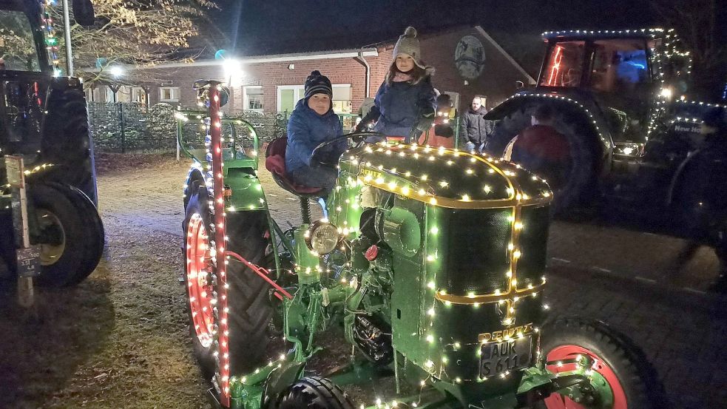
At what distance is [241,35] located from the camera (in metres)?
21.6

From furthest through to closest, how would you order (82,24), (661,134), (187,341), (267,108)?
(267,108) → (661,134) → (82,24) → (187,341)

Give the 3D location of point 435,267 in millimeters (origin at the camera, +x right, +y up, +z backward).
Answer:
(296, -257, -2283)

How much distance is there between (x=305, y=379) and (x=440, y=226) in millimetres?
917

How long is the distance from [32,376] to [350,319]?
2.15 m

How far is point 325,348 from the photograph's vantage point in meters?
4.02

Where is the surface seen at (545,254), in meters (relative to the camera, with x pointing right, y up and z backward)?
(0.81, -0.22, -2.49)

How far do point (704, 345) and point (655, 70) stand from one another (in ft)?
13.1

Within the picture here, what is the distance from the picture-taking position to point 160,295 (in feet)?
16.2

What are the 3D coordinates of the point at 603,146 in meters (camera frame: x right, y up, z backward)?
(2.97, 0.72, -6.90)

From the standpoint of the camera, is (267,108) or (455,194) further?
(267,108)

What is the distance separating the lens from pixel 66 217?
4.91 m

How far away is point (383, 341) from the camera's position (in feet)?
8.79

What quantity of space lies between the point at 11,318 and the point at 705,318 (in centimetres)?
563

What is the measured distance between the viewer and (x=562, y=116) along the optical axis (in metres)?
7.26

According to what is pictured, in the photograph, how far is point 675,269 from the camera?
5.90 meters

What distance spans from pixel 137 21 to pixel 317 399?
39.4 ft

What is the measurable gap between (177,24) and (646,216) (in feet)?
34.8

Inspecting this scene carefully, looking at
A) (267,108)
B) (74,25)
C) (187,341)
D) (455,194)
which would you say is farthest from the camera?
(267,108)

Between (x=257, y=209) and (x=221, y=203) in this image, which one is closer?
(x=221, y=203)

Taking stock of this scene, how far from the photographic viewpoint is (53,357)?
3.75 metres

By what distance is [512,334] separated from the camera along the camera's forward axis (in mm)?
2365

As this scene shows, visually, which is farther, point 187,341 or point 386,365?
point 187,341
